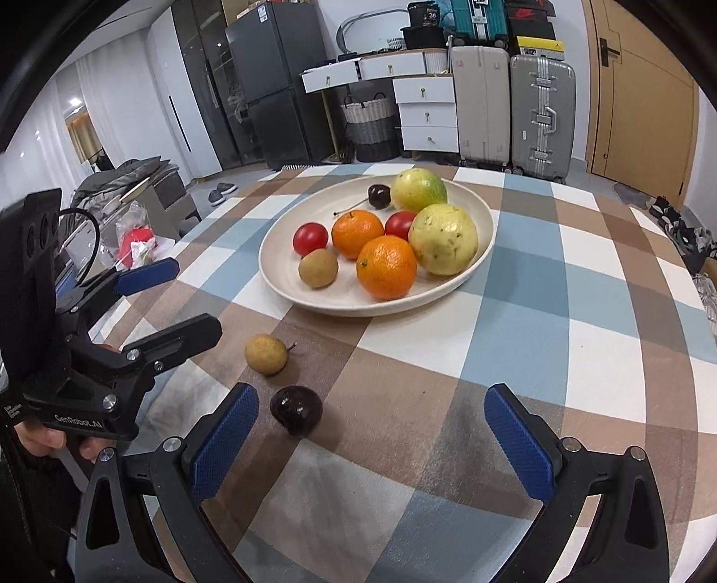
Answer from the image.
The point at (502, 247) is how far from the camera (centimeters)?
It's roughly 21.7 centimeters from the lens.

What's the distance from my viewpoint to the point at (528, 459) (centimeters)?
I'd say 6.8 centimeters.

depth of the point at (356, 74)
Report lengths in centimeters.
The depth is 123.0 centimeters.

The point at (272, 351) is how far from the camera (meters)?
The camera is 0.160 meters from the point at (272, 351).

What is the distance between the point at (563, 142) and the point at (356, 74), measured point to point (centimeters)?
Approximately 126.2 centimeters.

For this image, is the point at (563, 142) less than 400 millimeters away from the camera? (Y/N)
N.

